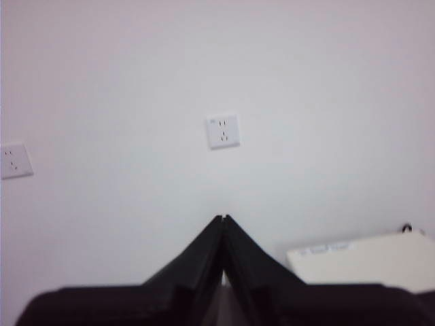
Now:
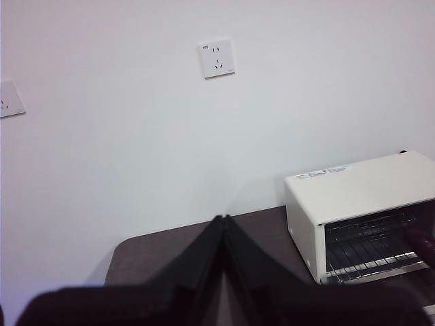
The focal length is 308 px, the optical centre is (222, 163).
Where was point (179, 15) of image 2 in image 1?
[190, 92]
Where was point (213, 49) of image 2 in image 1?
[219, 123]
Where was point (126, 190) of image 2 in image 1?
[124, 254]
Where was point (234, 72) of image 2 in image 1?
[239, 144]
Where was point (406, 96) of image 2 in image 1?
[407, 173]
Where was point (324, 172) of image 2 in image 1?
[326, 248]
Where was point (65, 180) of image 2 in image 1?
[64, 242]
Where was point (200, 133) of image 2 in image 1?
[203, 200]
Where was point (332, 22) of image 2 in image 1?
[334, 103]
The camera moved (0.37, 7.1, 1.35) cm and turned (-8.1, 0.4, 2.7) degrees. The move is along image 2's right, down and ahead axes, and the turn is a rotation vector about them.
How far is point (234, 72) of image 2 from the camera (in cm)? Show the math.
Match in image 1: (239, 144)
Lens distortion: small
With the camera's turn undone = (239, 144) rotated by (8.1, -0.4, -2.7) degrees = (235, 99)
Shift in y = 99 − 72 = 27 px
Pixels from centre = 99 − 163 = -64 px
Depth = (focal length × move down − pixels from centre × move ahead) ÷ shift = (308 × 7.1 − (-64) × 1.35) ÷ 27 = (2186.8 − (-86.4)) ÷ 27 = 2273.2 ÷ 27 = 84.2 cm
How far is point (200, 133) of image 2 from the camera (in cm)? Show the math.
Match in image 1: (203, 200)
Lens distortion: small
With the camera's turn undone = (203, 200) rotated by (8.1, -0.4, -2.7) degrees = (202, 157)
Shift in y = 157 − 133 = 24 px
Pixels from centre = 157 − 163 = -6 px
Depth = (focal length × move down − pixels from centre × move ahead) ÷ shift = (308 × 7.1 − (-6) × 1.35) ÷ 24 = (2186.8 − (-8.1)) ÷ 24 = 2194.9 ÷ 24 = 91.5 cm
